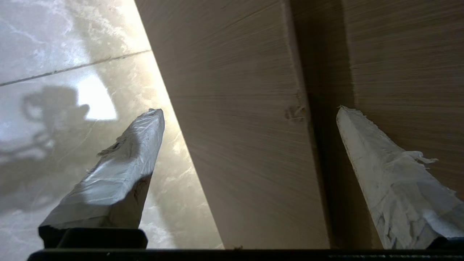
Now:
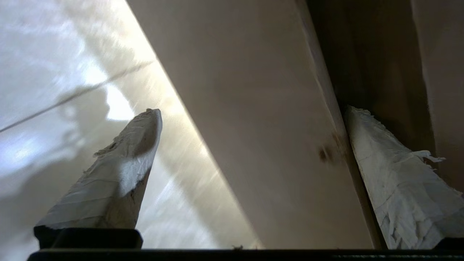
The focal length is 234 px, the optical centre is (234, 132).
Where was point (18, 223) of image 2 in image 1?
out of view
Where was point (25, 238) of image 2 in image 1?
out of view
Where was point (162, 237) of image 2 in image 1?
hidden
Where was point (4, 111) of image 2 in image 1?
out of view
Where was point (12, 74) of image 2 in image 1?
out of view
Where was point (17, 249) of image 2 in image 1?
out of view
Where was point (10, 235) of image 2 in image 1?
out of view
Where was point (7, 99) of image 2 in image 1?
out of view
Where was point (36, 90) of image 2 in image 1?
out of view
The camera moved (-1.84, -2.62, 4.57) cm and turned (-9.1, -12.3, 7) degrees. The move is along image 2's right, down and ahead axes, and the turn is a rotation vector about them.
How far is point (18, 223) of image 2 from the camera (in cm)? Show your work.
In image 1: out of view, so can't triangulate
Depth: about 43.4 cm
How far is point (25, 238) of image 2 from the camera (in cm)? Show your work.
In image 1: out of view, so can't triangulate
Depth: about 44.3 cm
